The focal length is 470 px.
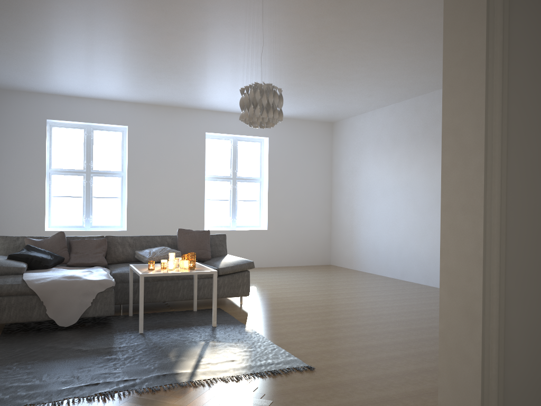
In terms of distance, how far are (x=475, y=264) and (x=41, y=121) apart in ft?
24.1

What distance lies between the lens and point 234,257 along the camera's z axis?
553cm

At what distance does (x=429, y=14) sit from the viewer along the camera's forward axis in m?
4.10

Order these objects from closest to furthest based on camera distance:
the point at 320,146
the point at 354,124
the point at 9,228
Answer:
1. the point at 9,228
2. the point at 354,124
3. the point at 320,146

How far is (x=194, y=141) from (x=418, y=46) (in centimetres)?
434

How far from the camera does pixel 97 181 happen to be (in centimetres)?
772

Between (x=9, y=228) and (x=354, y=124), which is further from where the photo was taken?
(x=354, y=124)

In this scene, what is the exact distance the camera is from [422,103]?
691 cm

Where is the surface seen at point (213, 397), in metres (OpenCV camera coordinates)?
(-0.32, 1.05, 2.62)

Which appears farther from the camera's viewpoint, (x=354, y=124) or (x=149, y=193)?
(x=354, y=124)

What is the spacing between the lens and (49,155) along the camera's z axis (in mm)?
7384

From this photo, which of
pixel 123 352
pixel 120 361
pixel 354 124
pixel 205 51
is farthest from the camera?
pixel 354 124

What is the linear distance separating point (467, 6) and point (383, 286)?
5.78m

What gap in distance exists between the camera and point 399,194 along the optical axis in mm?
7371

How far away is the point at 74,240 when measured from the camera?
519 centimetres

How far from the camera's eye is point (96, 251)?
515 cm

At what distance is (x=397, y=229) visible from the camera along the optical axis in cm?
740

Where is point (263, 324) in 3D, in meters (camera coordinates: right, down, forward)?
(-0.06, 1.05, 4.34)

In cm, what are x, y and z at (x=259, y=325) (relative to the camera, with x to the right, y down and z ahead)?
(-10, 105, 429)

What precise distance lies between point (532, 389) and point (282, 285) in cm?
541

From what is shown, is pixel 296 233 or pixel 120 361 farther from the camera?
pixel 296 233

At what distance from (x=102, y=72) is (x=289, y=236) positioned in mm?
4431

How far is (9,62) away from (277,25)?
3421mm
